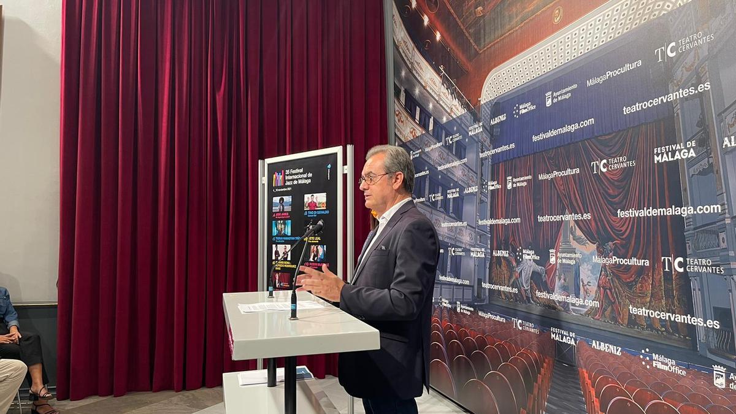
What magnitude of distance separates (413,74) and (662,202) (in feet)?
8.30

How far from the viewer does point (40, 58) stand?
12.0ft

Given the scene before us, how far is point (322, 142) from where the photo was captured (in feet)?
13.6

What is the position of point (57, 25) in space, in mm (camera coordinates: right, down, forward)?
(-2548, -1489, 3727)

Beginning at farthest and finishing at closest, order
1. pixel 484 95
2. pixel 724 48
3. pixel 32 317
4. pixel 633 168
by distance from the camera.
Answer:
pixel 32 317, pixel 484 95, pixel 633 168, pixel 724 48

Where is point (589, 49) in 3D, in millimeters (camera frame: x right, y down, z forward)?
(1008, -713, 2064)

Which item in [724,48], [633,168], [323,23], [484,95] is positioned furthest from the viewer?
[323,23]

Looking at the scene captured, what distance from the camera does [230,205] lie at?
387cm

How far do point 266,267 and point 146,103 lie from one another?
1.69 m

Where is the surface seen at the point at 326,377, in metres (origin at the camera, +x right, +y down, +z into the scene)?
(-0.37, 1.51, 4.03)

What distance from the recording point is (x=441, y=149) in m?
3.43

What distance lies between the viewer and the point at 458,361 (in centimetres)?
312

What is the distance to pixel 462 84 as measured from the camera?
314cm

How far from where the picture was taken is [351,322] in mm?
1320

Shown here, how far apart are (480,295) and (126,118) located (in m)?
3.03

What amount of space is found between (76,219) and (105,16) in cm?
163

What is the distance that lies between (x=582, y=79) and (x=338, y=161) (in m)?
1.52

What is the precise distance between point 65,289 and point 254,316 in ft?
9.41

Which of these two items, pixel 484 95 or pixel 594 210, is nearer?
pixel 594 210

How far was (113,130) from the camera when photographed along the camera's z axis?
3.61m

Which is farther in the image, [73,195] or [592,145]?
[73,195]

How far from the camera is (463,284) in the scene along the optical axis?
3.09 metres

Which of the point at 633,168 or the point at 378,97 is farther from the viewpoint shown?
the point at 378,97
